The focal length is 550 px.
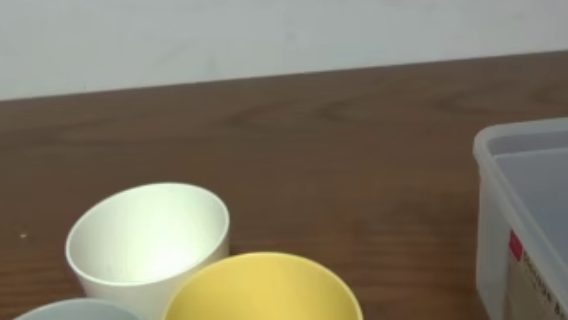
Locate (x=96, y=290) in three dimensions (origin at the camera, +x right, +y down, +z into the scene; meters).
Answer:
(-0.086, 0.059, 0.247)

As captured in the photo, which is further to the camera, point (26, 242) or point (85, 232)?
point (26, 242)

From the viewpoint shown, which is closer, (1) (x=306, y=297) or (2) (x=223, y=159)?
(1) (x=306, y=297)

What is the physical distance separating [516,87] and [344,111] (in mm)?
176

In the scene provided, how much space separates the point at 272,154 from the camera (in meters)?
0.48

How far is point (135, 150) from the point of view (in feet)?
1.62

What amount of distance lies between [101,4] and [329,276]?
1.436 feet

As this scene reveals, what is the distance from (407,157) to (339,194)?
77 mm

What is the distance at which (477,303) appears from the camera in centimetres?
32.2

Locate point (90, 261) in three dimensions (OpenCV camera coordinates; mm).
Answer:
(-98, 52, 276)

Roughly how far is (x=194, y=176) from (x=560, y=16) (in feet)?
1.38

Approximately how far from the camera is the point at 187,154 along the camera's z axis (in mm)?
486

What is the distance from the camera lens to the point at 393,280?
13.44 inches

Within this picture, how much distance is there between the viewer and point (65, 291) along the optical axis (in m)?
0.34

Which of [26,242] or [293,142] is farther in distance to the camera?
[293,142]

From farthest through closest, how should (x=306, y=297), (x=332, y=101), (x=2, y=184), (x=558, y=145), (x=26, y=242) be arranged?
1. (x=332, y=101)
2. (x=2, y=184)
3. (x=26, y=242)
4. (x=558, y=145)
5. (x=306, y=297)

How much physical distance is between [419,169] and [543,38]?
0.27 meters

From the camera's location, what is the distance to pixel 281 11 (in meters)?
0.57

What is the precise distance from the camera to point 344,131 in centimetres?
50.4

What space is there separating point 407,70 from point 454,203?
0.808 feet

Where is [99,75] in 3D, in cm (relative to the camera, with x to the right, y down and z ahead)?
(-20.2, -9.2, 59.9)

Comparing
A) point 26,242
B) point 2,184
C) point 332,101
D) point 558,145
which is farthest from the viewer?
point 332,101

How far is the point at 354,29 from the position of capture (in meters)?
0.58
